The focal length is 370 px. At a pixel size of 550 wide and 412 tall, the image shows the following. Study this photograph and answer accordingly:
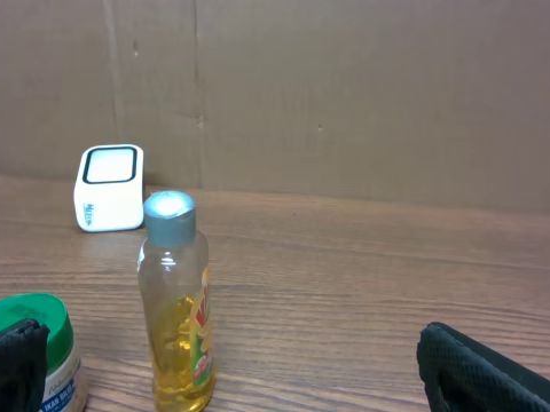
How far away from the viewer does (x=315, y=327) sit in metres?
0.358

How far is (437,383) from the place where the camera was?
3.56 inches

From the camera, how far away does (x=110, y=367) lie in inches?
11.76

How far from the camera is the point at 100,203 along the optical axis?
0.477 m

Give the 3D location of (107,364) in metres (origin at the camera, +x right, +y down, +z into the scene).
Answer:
(-0.142, 0.134, 0.301)

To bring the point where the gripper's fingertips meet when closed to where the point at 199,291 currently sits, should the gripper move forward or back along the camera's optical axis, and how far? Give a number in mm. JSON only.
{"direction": "forward", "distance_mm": 138}

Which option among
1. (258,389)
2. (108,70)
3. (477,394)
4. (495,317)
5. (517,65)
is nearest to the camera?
(477,394)

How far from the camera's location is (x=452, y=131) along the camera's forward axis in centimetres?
57.6

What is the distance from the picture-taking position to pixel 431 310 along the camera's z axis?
391 millimetres

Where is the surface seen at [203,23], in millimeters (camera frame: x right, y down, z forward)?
(-107, -271, 540)

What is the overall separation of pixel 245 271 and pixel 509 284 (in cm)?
29.8

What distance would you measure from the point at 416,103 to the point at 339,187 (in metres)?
0.169

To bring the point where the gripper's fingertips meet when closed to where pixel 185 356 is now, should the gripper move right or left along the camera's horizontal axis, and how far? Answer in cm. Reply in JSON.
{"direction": "left", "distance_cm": 5.2}

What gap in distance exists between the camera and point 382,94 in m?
0.562

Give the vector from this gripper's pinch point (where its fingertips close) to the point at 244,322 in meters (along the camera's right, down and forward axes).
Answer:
(-0.021, 0.078, 0.264)

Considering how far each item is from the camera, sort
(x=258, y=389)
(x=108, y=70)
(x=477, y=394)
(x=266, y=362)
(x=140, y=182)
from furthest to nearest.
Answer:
1. (x=108, y=70)
2. (x=140, y=182)
3. (x=266, y=362)
4. (x=258, y=389)
5. (x=477, y=394)

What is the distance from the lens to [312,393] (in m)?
0.294

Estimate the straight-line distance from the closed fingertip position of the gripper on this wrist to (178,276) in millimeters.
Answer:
138

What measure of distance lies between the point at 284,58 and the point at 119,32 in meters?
0.259

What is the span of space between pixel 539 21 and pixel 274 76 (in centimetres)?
35.0

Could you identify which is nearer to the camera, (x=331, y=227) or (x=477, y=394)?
(x=477, y=394)

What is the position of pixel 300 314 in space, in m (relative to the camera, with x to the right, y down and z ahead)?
(0.025, 0.108, 0.374)

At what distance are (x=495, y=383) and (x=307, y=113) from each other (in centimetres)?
54.0

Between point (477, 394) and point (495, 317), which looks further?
point (495, 317)

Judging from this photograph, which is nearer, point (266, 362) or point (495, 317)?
point (266, 362)

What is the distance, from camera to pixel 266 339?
0.341 meters

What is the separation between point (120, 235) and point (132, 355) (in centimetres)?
21.8
